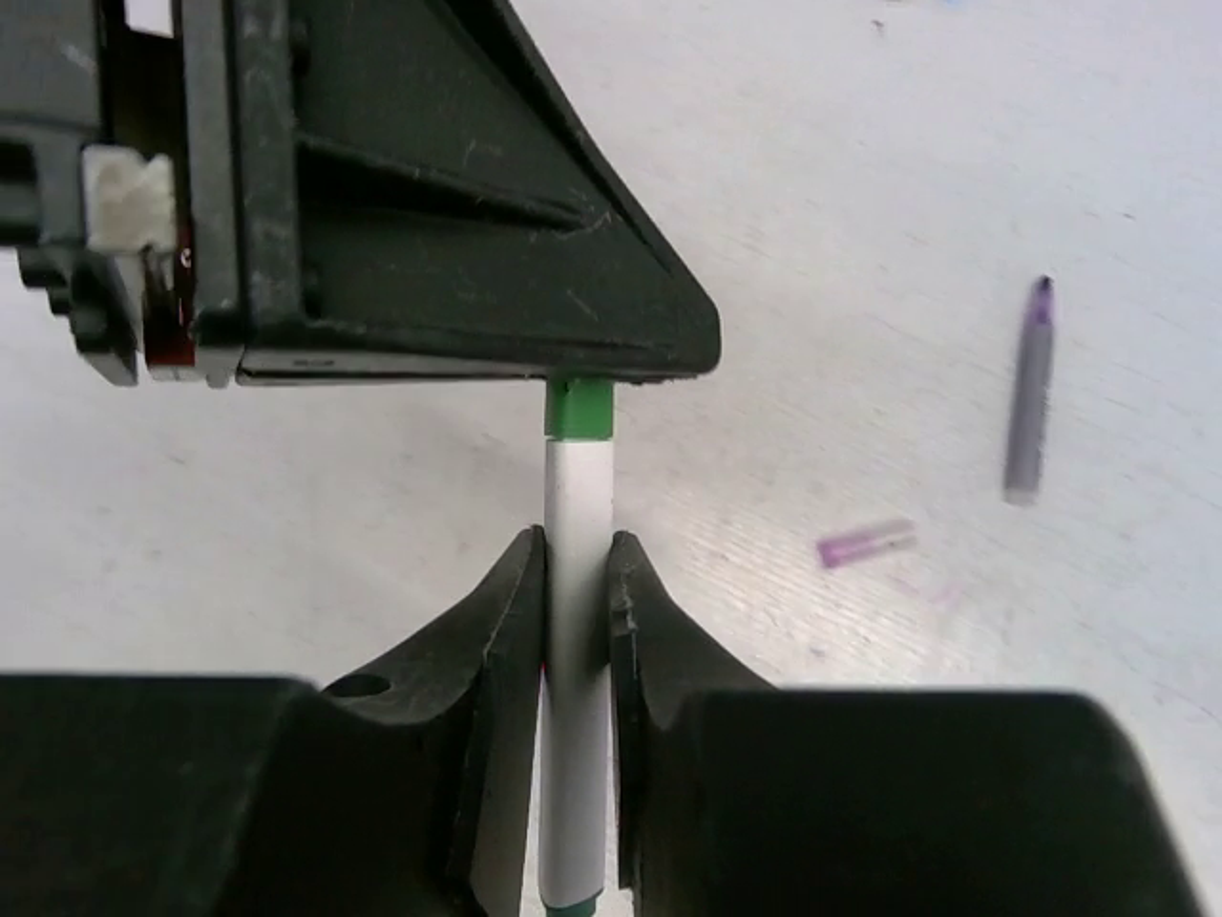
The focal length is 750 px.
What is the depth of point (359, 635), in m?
0.33
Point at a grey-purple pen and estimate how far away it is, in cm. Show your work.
Location: (1024, 457)
Edge pixels: (1020, 503), (1041, 278)
Size in the image = sqrt((1041 - 1020)^2 + (503 - 278)^2) = 226 px
Physical size: about 10.4 cm
Depth = focal length * physical size / size in the image = 750 * 10.4 / 226 = 34.5 cm
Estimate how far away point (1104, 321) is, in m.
0.34
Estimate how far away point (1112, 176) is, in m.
0.35
